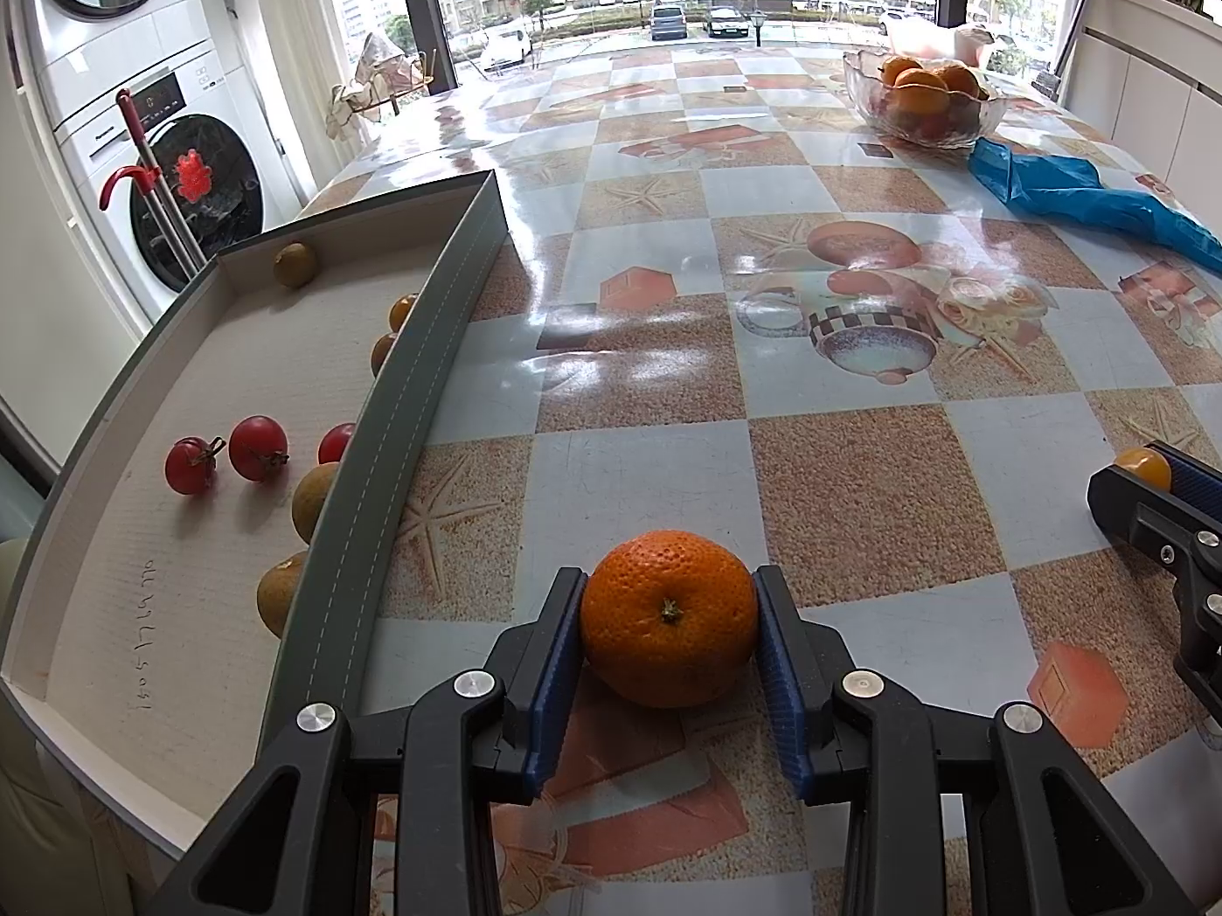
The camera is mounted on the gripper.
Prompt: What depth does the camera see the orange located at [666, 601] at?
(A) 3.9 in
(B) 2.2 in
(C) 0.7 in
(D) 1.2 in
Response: A

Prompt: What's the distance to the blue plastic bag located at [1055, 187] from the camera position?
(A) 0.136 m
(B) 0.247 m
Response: B

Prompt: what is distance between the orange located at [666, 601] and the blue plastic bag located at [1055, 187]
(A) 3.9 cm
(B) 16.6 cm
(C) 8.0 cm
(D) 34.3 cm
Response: D

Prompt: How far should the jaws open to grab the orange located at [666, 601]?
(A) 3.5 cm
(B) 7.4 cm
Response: A

